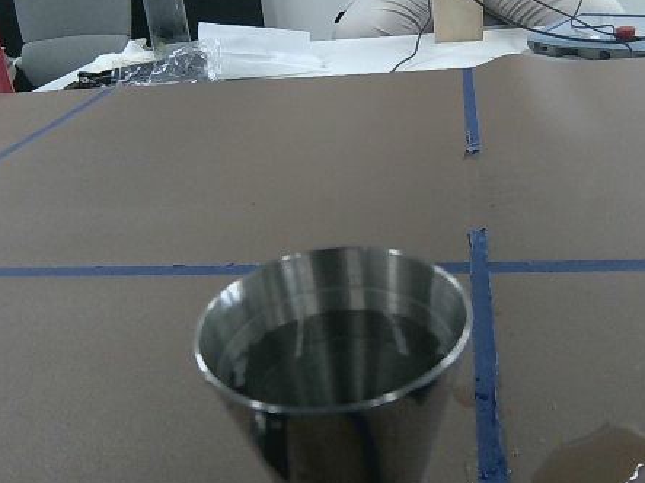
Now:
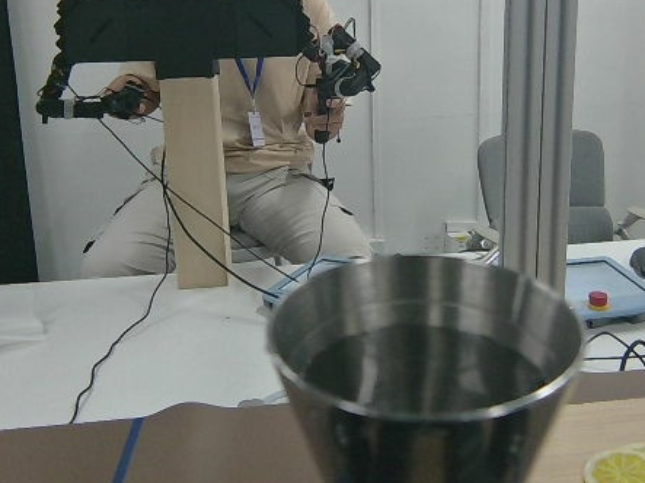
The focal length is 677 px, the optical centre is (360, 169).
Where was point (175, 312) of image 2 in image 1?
[439, 55]
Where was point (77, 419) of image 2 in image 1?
hidden
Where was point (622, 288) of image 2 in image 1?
out of view
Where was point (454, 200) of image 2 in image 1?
out of view
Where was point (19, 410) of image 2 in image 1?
hidden
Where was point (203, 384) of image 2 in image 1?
hidden
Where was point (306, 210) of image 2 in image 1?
out of view
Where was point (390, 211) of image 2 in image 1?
hidden
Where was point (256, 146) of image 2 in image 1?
out of view
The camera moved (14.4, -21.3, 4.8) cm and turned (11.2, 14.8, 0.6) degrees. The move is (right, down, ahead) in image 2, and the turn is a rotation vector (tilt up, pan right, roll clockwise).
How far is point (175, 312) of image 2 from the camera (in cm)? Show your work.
Match in image 1: (439, 55)
Lens distortion: small
With the camera's turn undone = (439, 55) rotated by (-11.2, -14.8, -0.6) degrees = (262, 189)
Disparity in y = 189 − 312 = -123 px
Pixels from centre = 189 − 169 = 20 px
Depth = (focal length × move down − pixels from centre × move ahead) ÷ disparity = (677 × (-21.3) − 20 × 4.8) ÷ (-123) = (-14420.1 − 96) ÷ (-123) = -14516.1 ÷ (-123) = 118.0 cm
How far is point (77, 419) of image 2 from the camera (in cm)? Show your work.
Match in image 1: hidden, so can't triangulate
Depth ≈ 85.7 cm
